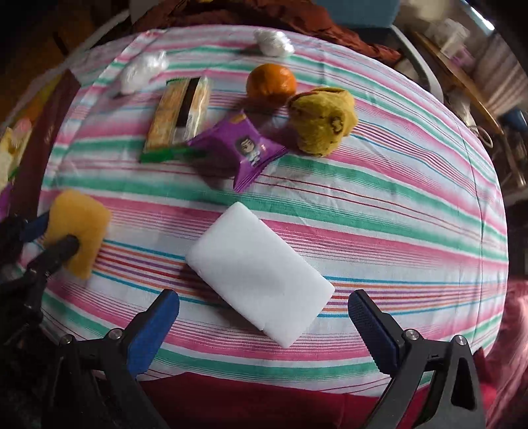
In a photo editor, should I drag the plush toy left or right to bring it horizontally closer to the purple snack pouch?
Answer: Left
Seen from the reverse side of a transparent slide of this photo, which side of the cracker packet at (180, 112) is the plush toy on: right or left?
Answer: Left
Going by the picture, should the cracker packet at (180, 112) be shifted left or right to make it more off-centre?
Answer: Left
